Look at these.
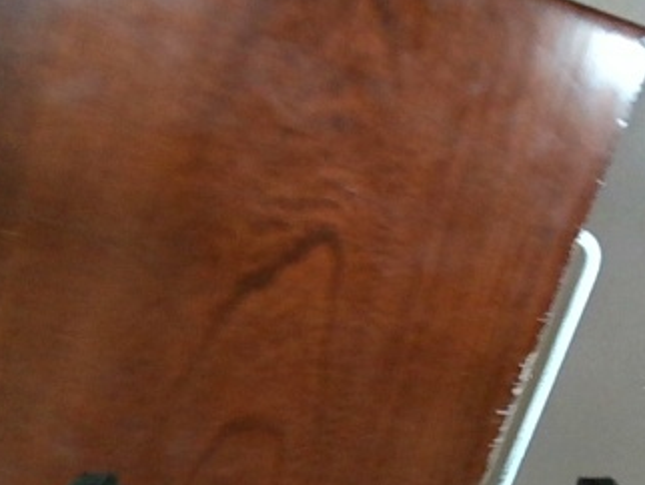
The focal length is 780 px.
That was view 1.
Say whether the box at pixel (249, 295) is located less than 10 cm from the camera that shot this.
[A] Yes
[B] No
[B] No
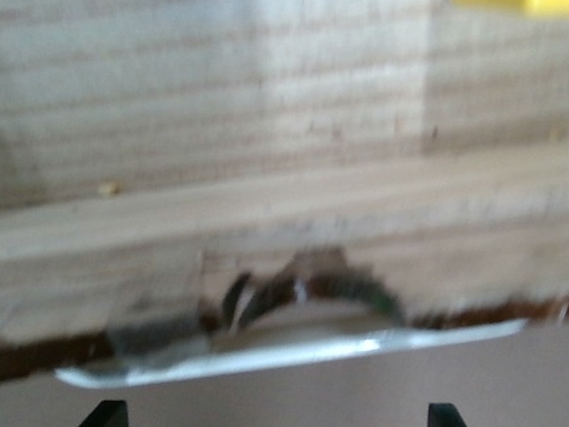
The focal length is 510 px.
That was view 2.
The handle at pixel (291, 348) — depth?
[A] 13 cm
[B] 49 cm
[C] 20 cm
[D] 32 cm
[A] 13 cm
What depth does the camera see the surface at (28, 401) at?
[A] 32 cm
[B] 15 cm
[A] 32 cm
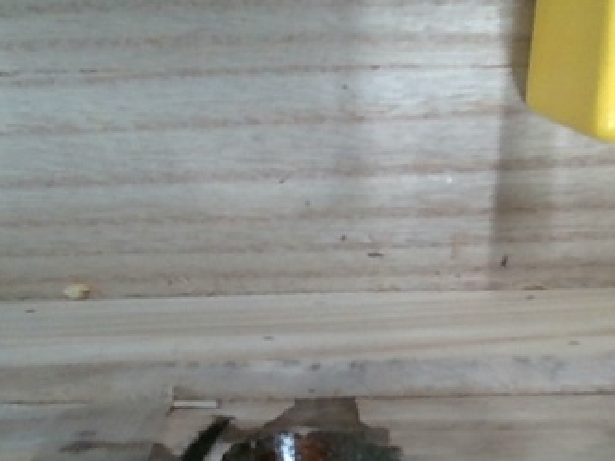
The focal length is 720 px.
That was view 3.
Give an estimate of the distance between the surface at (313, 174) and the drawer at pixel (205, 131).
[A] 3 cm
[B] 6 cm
[A] 3 cm
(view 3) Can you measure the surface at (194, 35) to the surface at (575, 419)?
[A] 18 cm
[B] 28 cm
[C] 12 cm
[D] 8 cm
[C] 12 cm
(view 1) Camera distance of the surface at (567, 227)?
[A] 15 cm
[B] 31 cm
[B] 31 cm
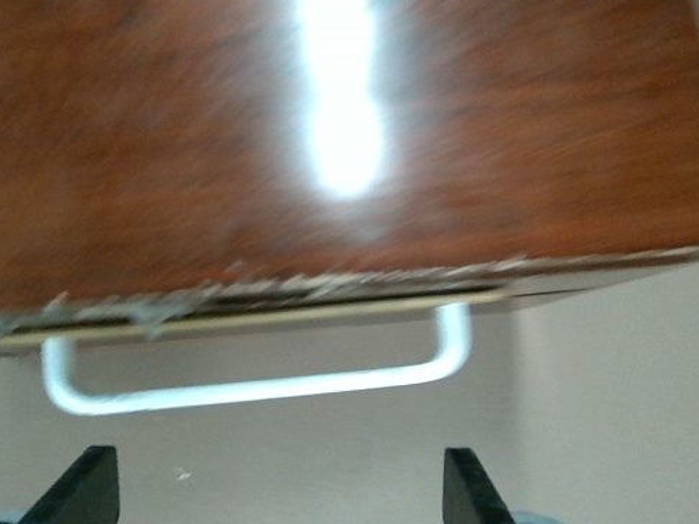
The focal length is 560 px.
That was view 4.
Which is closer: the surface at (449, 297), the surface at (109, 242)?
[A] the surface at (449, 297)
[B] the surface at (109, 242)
[B] the surface at (109, 242)
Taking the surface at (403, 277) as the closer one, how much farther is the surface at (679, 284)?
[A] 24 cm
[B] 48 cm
[A] 24 cm
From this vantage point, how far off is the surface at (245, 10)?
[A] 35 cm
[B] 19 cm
[B] 19 cm
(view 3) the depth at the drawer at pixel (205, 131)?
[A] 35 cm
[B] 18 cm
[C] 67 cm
[B] 18 cm
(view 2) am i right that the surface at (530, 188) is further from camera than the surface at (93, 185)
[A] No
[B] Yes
[A] No
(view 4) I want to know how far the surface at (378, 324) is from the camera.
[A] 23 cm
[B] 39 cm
[B] 39 cm
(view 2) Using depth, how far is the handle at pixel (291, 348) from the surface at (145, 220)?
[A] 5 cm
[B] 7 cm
[B] 7 cm
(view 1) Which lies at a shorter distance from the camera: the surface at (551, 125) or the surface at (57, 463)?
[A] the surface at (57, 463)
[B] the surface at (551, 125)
[B] the surface at (551, 125)
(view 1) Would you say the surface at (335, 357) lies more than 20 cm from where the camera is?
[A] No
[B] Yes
[B] Yes
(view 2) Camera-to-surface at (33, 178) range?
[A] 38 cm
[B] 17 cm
[B] 17 cm
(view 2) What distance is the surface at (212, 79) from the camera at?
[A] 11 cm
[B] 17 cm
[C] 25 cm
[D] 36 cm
[B] 17 cm
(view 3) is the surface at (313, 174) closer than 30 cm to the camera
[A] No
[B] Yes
[B] Yes
